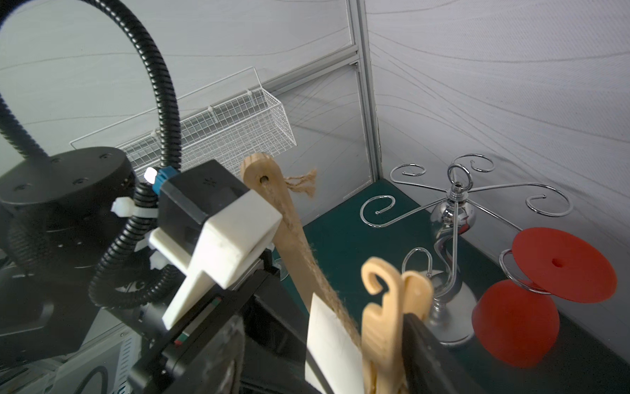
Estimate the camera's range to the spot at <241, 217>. 10.3 cm
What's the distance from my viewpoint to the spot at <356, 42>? 57.1 cm
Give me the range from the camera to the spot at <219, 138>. 51.7 cm
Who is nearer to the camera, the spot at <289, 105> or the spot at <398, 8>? the spot at <398, 8>
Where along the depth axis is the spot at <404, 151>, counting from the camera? 64.7 cm
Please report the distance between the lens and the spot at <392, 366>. 8.1 cm
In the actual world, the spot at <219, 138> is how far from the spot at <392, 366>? 52.3 cm
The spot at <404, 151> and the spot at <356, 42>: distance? 28.5 cm
